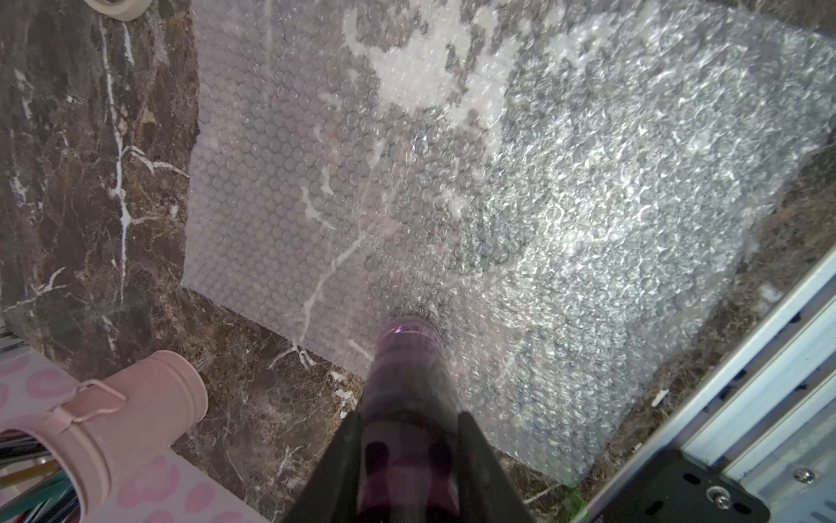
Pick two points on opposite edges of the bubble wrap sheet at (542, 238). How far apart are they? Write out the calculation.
Physical size: about 43.0 cm
Opposite edges: (186, 227), (743, 245)
Size in pixels = sqrt((743 - 186)^2 + (245 - 227)^2) = 557 px
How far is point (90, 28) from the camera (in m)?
0.26
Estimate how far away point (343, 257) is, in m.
0.25
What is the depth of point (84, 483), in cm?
22.8
